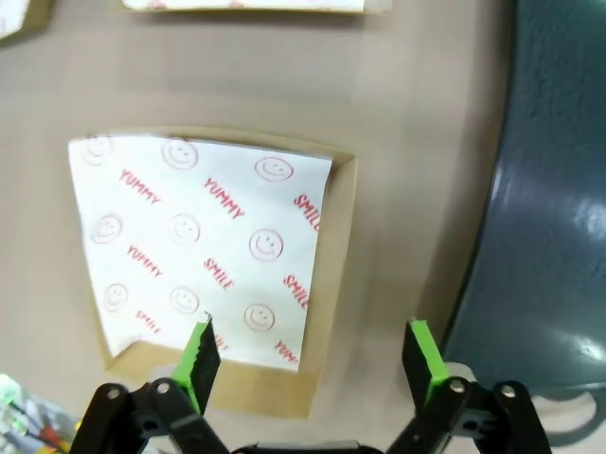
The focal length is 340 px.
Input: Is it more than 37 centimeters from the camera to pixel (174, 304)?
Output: no
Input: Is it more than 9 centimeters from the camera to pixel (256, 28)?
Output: yes
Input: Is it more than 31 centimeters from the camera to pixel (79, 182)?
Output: no
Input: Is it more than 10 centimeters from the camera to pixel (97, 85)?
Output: yes
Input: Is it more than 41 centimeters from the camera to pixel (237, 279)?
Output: no
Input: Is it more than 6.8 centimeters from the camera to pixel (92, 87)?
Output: yes
